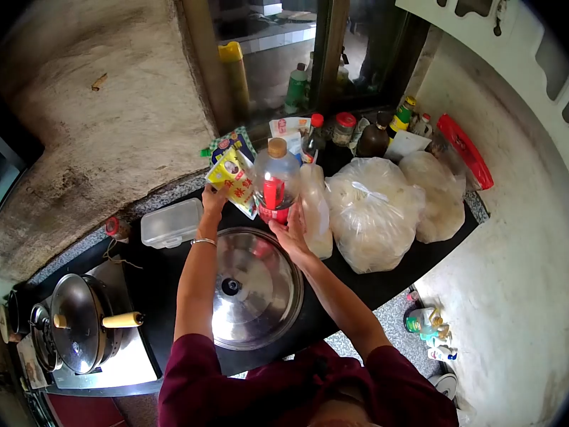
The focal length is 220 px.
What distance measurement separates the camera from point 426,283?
115.8cm

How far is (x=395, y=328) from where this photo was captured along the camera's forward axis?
3.943ft

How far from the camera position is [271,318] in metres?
0.49

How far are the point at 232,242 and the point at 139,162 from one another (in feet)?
1.21

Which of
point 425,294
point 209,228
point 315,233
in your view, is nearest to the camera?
point 209,228

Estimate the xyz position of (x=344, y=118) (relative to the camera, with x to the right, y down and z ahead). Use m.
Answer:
(0.195, -0.307, 0.635)

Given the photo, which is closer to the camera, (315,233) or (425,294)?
(315,233)

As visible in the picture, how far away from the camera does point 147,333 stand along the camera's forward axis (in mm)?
490

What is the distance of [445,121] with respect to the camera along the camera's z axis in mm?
588

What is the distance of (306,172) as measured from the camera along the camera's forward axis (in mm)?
601

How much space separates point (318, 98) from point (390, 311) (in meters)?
1.36

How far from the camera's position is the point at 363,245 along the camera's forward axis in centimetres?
46.6

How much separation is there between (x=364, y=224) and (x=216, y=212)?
0.33 m

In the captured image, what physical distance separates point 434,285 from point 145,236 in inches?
58.82

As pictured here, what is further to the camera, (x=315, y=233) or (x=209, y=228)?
(x=315, y=233)

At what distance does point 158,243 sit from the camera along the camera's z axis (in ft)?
1.80

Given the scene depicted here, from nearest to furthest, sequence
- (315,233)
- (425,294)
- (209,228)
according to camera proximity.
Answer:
(209,228) < (315,233) < (425,294)

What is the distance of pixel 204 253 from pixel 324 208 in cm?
29.5

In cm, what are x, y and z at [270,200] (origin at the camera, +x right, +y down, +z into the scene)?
(-3.2, -2.9, 48.9)

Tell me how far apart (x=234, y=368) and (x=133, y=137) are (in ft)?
2.15

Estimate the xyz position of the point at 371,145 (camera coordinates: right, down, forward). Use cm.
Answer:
(29.0, -22.9, 65.8)

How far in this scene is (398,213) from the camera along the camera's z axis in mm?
448
